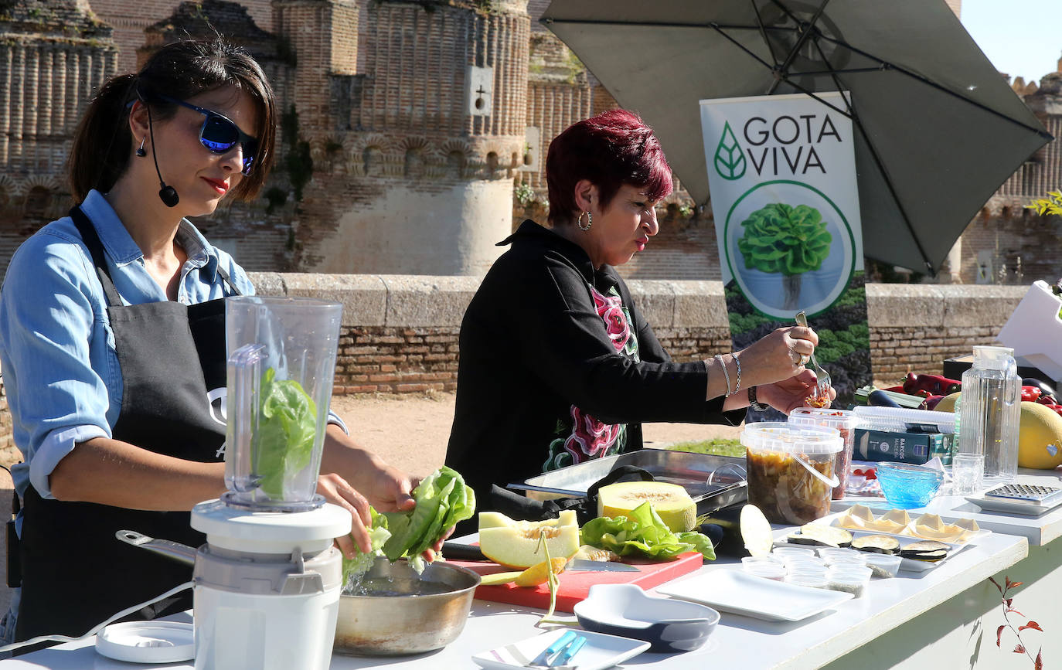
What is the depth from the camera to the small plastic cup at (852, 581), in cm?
187.9
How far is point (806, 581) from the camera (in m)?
1.893
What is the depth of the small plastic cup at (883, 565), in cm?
200.2
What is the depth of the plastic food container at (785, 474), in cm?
234.4
